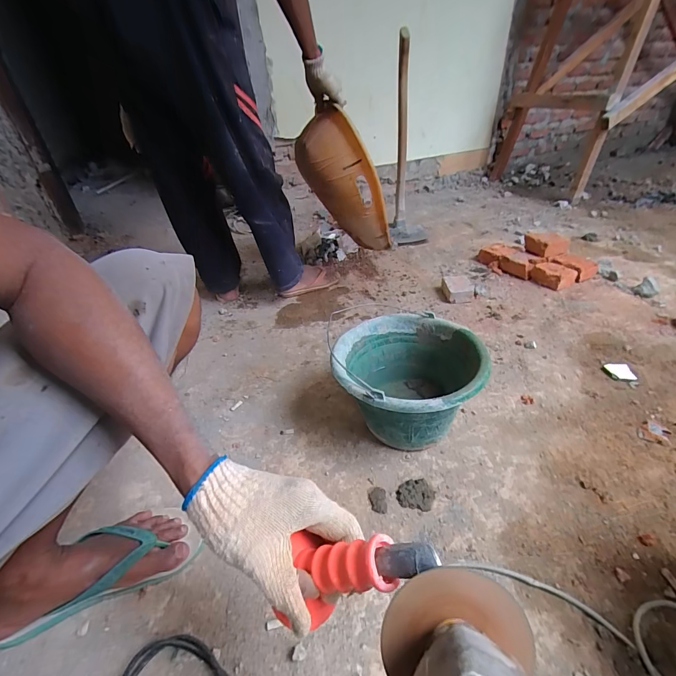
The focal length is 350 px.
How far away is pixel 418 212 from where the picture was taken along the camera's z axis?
1.582 meters

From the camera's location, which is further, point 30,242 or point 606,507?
point 606,507

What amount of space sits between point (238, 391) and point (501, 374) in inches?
23.01

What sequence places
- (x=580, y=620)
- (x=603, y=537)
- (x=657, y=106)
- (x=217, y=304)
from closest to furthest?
(x=580, y=620) → (x=603, y=537) → (x=217, y=304) → (x=657, y=106)

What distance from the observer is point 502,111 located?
5.219 feet

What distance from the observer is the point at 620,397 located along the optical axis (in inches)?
27.84

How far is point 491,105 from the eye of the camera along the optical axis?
1.534 metres

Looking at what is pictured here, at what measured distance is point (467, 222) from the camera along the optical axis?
1.444m

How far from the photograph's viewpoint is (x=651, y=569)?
0.468 metres

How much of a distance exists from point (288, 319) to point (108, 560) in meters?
0.664

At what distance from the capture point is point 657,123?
1880 mm

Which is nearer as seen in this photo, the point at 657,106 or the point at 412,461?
the point at 412,461

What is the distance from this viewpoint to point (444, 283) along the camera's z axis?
3.440ft

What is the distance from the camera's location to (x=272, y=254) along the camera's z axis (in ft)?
3.154

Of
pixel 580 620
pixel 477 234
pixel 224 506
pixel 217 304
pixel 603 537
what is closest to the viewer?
pixel 224 506

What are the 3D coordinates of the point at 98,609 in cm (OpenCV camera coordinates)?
(-31.9, 36.1, 47.0)

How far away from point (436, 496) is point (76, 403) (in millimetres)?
516

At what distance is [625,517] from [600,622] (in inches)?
6.36

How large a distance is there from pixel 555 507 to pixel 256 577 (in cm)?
50.0

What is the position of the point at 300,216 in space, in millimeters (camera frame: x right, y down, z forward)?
(-175, -563, 1641)

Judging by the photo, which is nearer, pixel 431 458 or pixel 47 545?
pixel 47 545

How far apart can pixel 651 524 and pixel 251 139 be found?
1.001 metres

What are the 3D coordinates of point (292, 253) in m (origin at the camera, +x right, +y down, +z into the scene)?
(-0.124, -0.228, 0.955)
